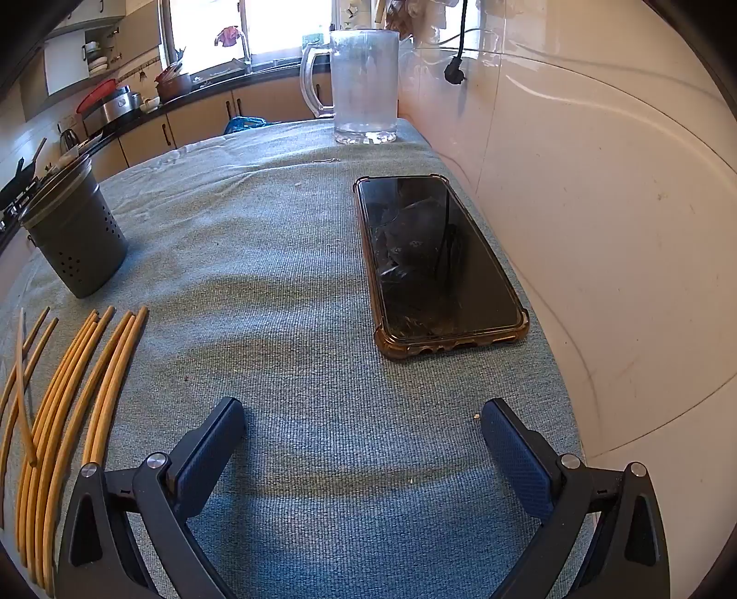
How much distance separates the camera from the phone seen at (x=438, y=263) (centimeters)?
=> 15.6 centimeters.
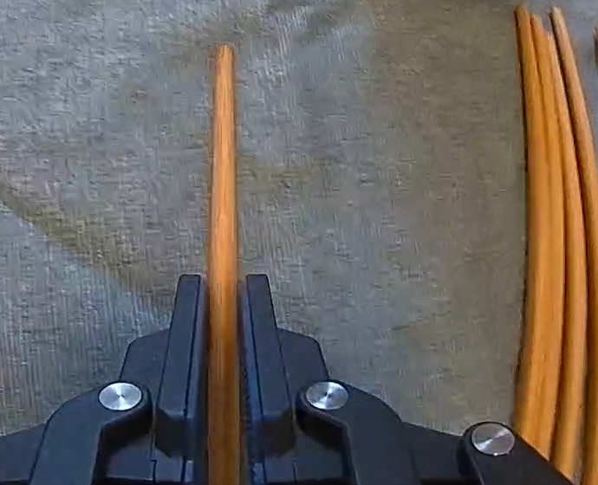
How much distance separates the camera from the wooden chopstick seen at (x=224, y=183) (centimeters)?
=> 13.5 centimeters.
